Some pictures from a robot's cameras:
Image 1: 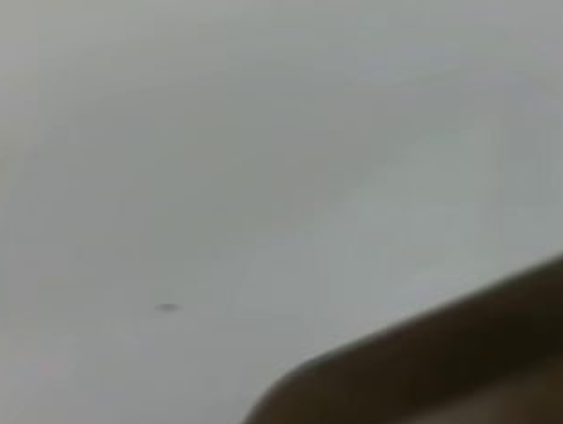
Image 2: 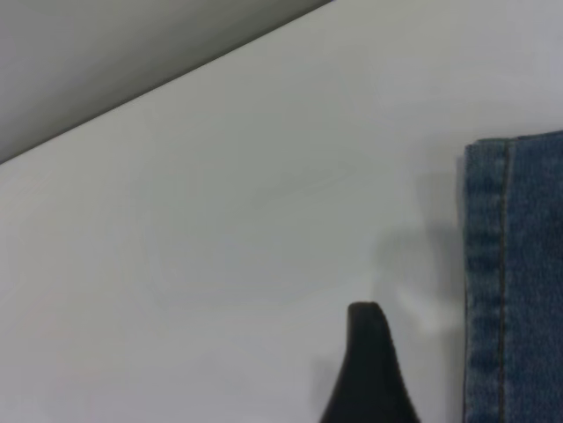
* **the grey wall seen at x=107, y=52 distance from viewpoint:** 32.7 cm.
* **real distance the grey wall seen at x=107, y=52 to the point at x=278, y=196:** 16.6 cm.
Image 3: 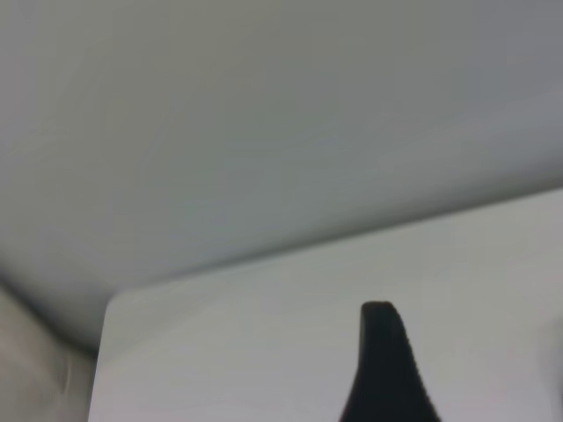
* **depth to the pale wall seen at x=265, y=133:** 55.8 cm.
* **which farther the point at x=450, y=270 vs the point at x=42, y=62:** The point at x=450, y=270.
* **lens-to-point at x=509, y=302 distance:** 52.4 cm.
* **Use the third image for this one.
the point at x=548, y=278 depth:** 52.6 cm.
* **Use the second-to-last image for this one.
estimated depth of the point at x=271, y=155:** 24.2 cm.
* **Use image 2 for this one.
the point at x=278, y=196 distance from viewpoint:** 23.5 cm.
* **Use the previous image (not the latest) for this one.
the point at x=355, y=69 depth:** 23.6 cm.
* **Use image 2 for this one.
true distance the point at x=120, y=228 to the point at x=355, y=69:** 13.2 cm.
